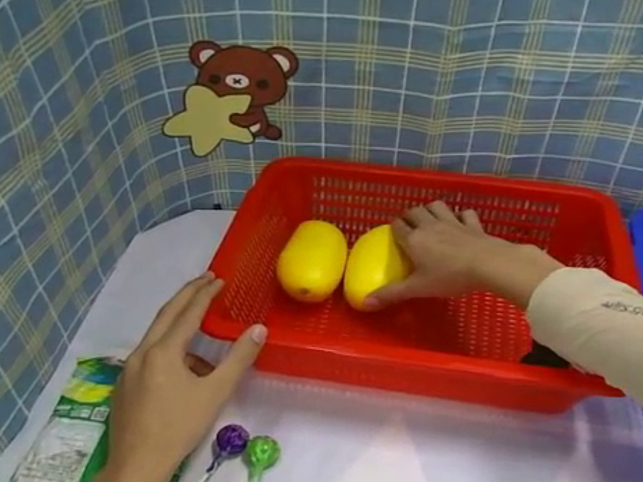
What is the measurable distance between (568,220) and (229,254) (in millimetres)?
332

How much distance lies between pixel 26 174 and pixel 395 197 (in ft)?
1.260

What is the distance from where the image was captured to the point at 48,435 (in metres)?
0.501

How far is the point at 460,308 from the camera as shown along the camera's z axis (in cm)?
63.4

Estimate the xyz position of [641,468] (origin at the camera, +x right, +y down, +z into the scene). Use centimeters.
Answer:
(25.8, 20.3, 50.4)

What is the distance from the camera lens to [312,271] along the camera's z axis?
61.3cm

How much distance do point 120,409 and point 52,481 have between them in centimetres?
9.6

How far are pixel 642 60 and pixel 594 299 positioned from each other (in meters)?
0.316

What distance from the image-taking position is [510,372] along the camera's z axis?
459 millimetres

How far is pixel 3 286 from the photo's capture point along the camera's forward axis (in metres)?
0.479

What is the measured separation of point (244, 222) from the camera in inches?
23.41

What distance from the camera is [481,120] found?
2.201ft

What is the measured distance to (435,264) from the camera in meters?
0.541

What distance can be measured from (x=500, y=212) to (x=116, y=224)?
0.419 metres

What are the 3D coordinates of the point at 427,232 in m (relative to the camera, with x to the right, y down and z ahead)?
(0.095, -0.008, 0.572)

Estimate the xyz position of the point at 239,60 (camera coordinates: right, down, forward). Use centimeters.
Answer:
(-7.9, -19.3, 63.7)

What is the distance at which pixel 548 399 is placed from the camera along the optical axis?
1.749ft

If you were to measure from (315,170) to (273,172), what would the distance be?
0.049 metres
